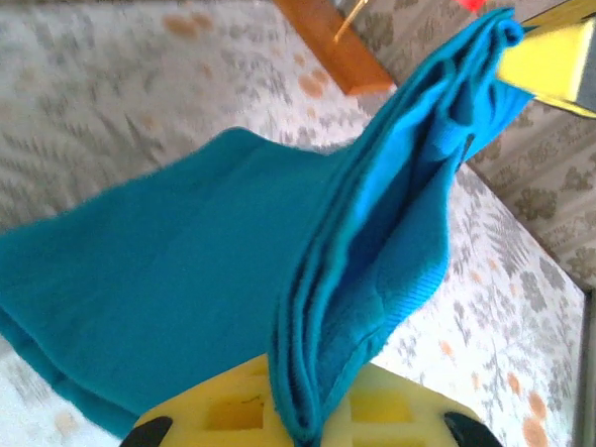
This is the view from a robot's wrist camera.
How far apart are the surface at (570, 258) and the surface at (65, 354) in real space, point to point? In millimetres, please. 777 mm
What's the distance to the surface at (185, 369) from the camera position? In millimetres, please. 243 mm
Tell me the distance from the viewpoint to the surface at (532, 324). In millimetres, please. 526 mm
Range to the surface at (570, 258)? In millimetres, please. 692 mm
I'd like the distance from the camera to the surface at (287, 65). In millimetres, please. 538 mm
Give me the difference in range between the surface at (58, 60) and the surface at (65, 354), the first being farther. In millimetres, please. 122 mm
